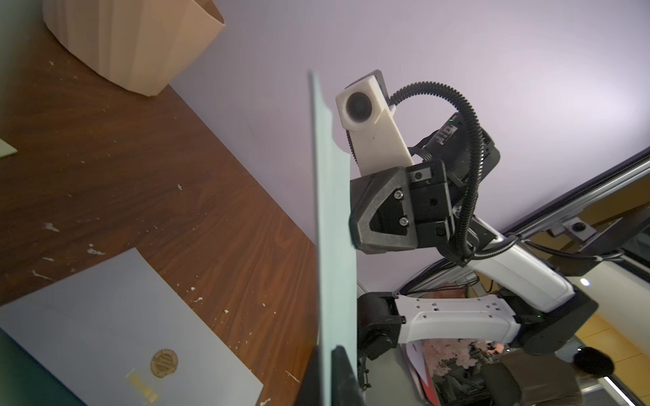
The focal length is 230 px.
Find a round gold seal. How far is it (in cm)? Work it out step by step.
Pixel: (165, 358)
Edges: (158, 351), (169, 374)
Size in the image = sqrt((169 - 158)^2 + (374 - 351)^2) = 25 px
Real size: about 2.3 cm
Distance from the camera = focal length * real size / size in the image = 230 * 2.3 / 25 = 21.2 cm
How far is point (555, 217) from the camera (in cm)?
55.4
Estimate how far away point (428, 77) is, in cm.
47.7
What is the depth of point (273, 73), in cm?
49.3
